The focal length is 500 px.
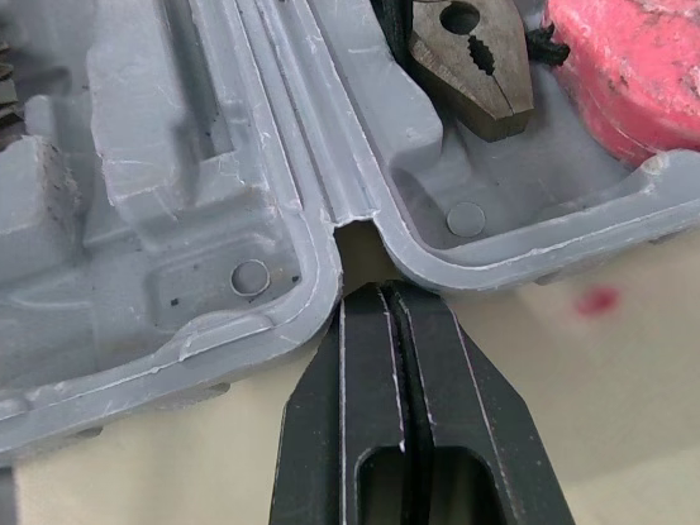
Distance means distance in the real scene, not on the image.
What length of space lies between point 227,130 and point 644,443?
0.10 metres

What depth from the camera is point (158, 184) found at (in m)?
0.10

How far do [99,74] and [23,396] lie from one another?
7.1 centimetres

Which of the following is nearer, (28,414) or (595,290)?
(28,414)

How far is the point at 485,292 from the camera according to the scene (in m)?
0.09

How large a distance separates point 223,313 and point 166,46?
0.07m

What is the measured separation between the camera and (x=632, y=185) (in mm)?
98

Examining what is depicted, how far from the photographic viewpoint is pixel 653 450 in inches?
3.67

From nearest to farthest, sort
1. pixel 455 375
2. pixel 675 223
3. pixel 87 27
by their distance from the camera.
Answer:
pixel 455 375, pixel 675 223, pixel 87 27

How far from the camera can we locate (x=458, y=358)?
6.9 centimetres

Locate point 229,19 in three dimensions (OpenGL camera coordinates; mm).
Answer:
(-27, 54, -110)

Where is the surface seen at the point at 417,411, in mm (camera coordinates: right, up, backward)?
(8, -19, -63)

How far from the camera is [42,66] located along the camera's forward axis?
120mm

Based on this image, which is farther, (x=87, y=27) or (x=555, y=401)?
(x=87, y=27)

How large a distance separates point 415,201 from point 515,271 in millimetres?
28

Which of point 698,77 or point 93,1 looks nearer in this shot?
point 698,77

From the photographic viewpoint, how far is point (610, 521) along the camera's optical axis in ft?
0.30

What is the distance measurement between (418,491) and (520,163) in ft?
0.25

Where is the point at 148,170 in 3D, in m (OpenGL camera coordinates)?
(-0.041, 0.019, -0.099)

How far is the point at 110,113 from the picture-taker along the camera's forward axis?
106 mm

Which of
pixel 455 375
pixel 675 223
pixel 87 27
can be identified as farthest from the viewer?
pixel 87 27

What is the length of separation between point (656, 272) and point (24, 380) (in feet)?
0.44

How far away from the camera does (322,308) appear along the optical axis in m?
0.08
